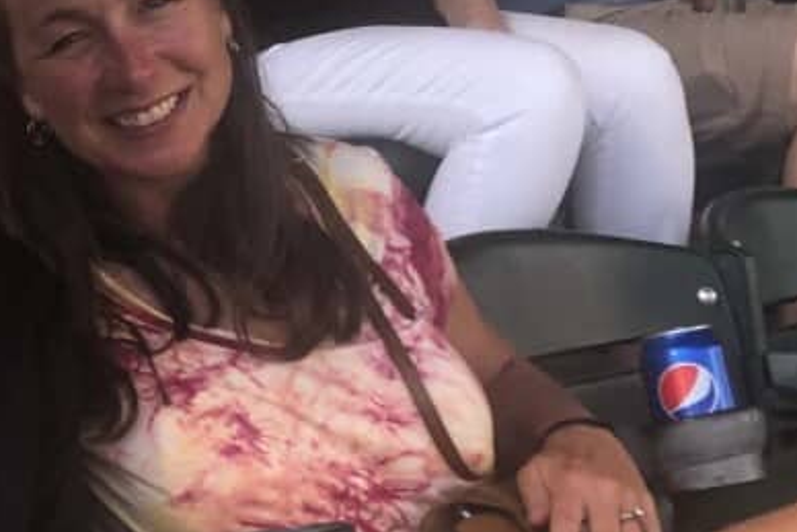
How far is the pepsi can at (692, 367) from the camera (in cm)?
195.3
